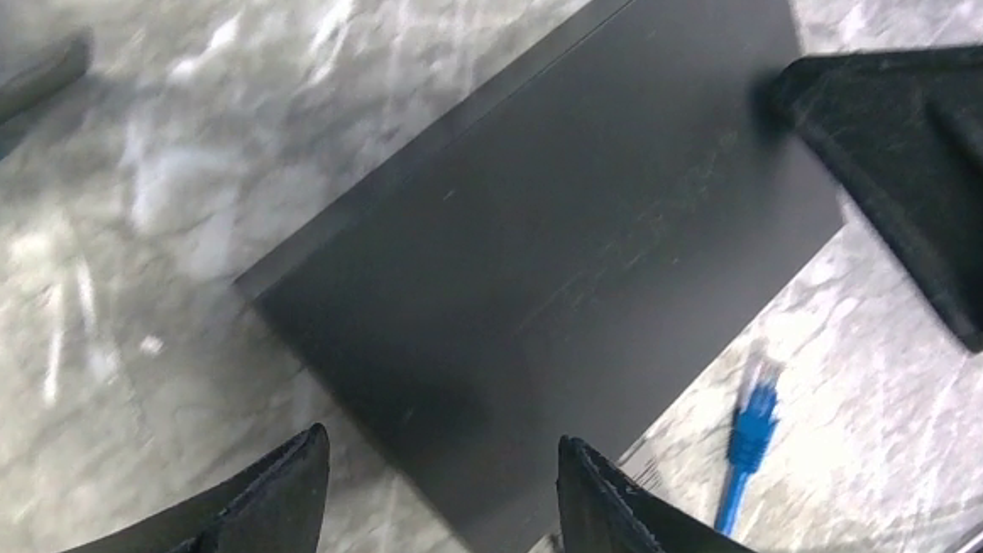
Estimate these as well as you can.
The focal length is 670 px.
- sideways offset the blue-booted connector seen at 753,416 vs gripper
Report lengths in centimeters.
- 11 cm right
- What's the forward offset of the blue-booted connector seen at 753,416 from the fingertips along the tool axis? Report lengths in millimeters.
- 61 mm
